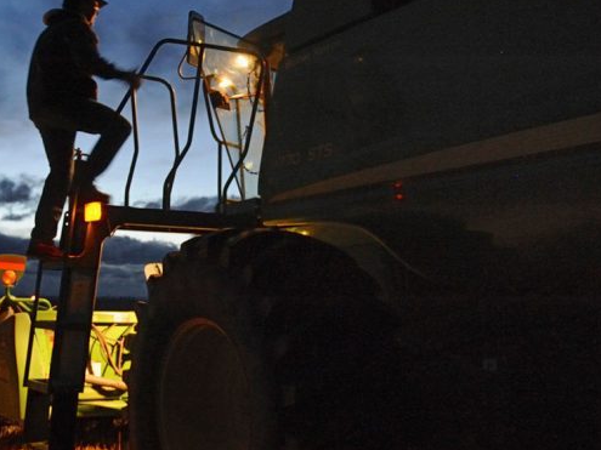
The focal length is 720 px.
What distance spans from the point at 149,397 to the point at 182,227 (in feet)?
3.05

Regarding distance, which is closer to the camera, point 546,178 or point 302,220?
point 546,178

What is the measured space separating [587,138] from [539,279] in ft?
1.64

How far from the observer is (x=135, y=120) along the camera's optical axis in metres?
4.38

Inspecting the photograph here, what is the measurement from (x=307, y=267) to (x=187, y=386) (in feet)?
2.96

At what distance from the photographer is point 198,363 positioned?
10.5ft

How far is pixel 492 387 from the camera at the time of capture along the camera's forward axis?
8.57 feet

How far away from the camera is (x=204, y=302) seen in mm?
2905

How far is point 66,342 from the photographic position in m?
3.69

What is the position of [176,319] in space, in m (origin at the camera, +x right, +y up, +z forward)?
(-0.55, -0.42, 3.17)

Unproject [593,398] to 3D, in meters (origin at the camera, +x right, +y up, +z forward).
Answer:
(0.93, -0.55, 2.40)

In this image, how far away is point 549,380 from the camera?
2.51 meters

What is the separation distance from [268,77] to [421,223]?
1.97 metres

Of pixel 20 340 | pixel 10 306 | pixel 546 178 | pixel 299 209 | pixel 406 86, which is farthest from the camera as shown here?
pixel 10 306

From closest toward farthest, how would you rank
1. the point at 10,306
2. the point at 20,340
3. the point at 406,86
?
the point at 406,86 → the point at 20,340 → the point at 10,306

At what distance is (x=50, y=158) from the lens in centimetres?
464

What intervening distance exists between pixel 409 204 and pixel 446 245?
0.74 feet

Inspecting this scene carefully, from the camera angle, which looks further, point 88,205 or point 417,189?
point 88,205

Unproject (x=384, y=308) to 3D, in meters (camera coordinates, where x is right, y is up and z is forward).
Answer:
(0.30, -0.31, 2.68)

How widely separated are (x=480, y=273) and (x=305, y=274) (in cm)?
63

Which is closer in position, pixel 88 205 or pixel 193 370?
pixel 193 370

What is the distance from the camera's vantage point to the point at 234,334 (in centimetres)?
271

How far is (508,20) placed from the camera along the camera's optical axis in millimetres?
2581
